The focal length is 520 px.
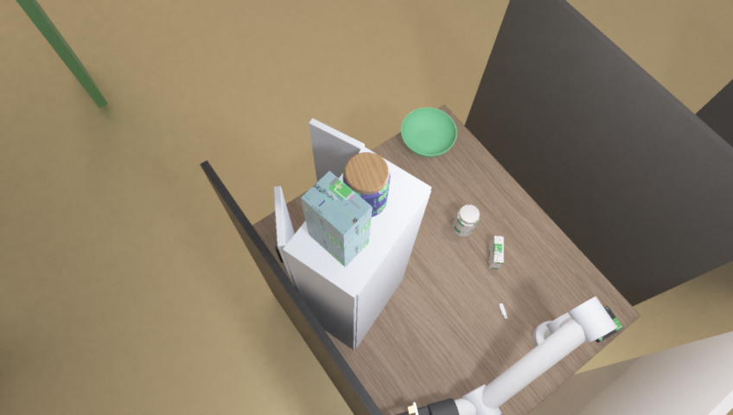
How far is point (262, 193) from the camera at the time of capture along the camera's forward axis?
2.63 metres

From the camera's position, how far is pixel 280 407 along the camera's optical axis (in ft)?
7.33

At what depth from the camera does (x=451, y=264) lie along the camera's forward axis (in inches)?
64.75

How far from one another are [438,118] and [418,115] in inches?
2.75

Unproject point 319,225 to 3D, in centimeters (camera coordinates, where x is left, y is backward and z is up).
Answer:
(7.9, -87.2, -3.0)

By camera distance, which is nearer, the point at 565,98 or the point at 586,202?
the point at 565,98

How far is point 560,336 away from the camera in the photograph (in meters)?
1.26

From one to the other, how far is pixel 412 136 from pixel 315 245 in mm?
936

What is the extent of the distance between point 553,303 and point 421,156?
62.6 cm

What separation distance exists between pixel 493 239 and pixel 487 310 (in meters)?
0.22

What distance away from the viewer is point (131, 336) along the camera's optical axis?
7.661 ft

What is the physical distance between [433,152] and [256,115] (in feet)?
4.42

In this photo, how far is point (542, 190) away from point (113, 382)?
1.96 m

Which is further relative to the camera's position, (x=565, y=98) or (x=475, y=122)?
(x=475, y=122)

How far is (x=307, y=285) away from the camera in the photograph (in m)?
1.13

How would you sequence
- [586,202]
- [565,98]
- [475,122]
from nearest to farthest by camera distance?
[565,98], [586,202], [475,122]

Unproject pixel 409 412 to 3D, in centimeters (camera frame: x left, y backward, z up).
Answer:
(-11.2, -137.2, -53.9)

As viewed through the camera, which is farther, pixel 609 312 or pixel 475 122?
pixel 475 122

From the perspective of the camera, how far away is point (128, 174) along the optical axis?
104.52 inches

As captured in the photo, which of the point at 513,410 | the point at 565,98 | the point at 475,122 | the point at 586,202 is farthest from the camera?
the point at 475,122

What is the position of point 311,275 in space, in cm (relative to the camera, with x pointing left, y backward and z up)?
(10.6, -100.9, -13.1)

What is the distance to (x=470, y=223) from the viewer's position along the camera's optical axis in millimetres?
1580

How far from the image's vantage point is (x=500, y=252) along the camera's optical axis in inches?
62.56
